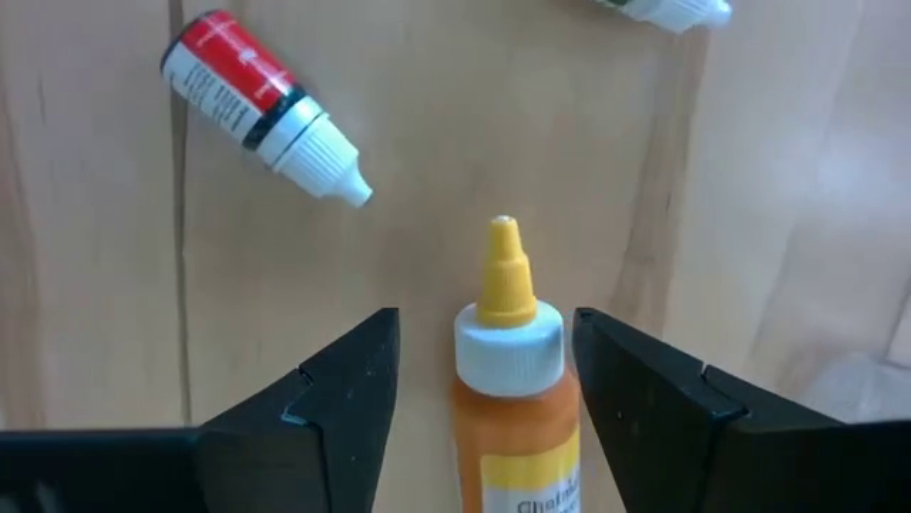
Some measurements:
**If the image is rotated 180 degrees, which side of the red bottle at pixel <256, 93> does the orange bottle at pixel <508, 385> end up on: left or right?
[A] right [B] left**
[B]

**If you cut the photo vertically between the red bottle at pixel <256, 93> and the orange bottle at pixel <508, 385>, would the orange bottle at pixel <508, 385> be on the right-hand piece?
[A] no [B] yes**
[B]

